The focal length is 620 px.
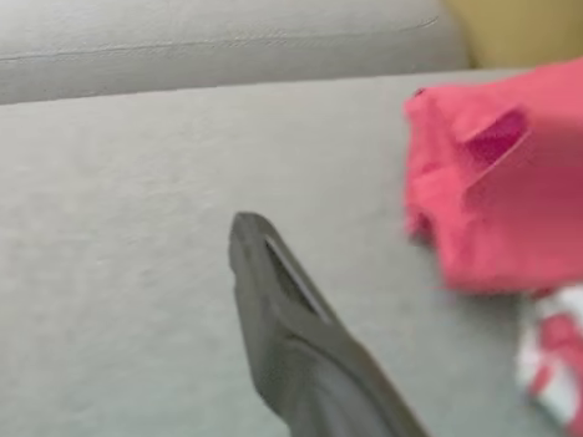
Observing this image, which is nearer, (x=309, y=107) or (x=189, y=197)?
(x=189, y=197)

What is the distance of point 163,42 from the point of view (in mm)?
535

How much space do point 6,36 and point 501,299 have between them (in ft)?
1.583

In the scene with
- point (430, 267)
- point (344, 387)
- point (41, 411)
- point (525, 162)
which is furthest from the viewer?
point (430, 267)

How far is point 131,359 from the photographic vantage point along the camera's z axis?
0.191 m

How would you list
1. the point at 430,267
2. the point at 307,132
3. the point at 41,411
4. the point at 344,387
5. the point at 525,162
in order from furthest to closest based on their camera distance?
the point at 307,132, the point at 430,267, the point at 525,162, the point at 41,411, the point at 344,387

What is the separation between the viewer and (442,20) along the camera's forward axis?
60.0 centimetres

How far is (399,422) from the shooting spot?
0.075m

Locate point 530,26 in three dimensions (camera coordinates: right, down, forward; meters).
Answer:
(0.185, -0.156, 0.563)

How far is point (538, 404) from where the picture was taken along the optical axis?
0.656ft

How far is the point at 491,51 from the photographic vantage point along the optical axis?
1.997 ft

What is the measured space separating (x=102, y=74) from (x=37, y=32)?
0.260 ft

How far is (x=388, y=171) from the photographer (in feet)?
0.961

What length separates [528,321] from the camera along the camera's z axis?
221 mm

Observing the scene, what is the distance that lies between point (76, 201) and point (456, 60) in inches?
17.13

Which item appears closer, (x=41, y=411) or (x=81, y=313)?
(x=41, y=411)

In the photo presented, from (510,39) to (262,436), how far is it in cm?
49.5

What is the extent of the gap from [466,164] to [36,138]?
20.3cm

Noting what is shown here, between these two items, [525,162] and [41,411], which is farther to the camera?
[525,162]

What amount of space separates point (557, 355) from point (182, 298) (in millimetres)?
110

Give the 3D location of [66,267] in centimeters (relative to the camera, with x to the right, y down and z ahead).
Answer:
(-8.3, 1.9, 22.1)

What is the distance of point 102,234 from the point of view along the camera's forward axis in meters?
0.238

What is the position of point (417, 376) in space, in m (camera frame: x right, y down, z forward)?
(0.035, 0.046, 0.202)
